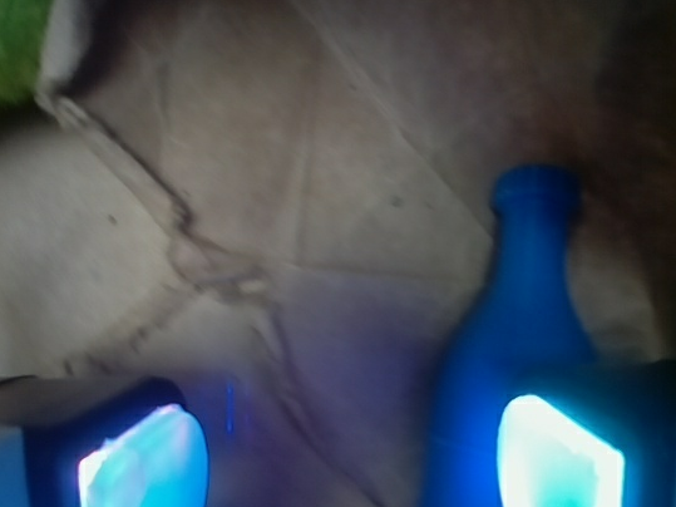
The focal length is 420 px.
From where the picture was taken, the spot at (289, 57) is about 86 millimetres away.
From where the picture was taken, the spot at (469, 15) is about 85 millimetres away.
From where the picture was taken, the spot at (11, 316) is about 75 millimetres away.
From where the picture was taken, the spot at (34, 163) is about 78 millimetres away.
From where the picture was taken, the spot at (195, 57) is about 82 millimetres away.
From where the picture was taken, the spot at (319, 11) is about 87 millimetres away.
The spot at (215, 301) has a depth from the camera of 83 millimetres.
